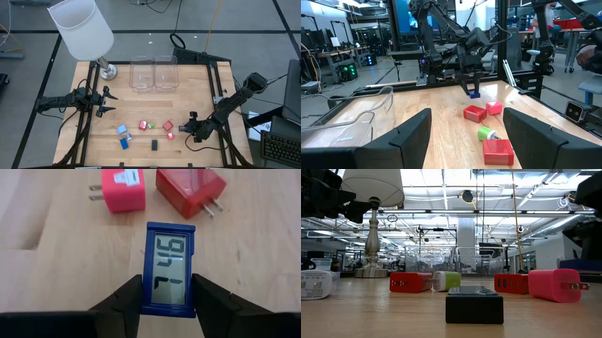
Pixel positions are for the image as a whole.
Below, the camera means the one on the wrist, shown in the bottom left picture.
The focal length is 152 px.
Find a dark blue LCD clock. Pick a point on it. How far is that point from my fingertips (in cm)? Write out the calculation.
Where the fingertips would meet: pixel (166, 279), depth ≈ 10.9 cm
Dark blue LCD clock: pixel (169, 268), depth ≈ 10.1 cm
Forward = object depth - fingertip depth = 10.1 - 10.9 = -0.8 cm
Right of the fingertips ≈ 0.2 cm
Down from the fingertips ≈ -0.9 cm
Distance = √(forward² + right² + down²) = √((-0.8)² + 0.2² + (-0.9)²) = 1.2 cm
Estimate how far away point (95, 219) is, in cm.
16.1
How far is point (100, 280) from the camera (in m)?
0.141
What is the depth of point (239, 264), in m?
0.146
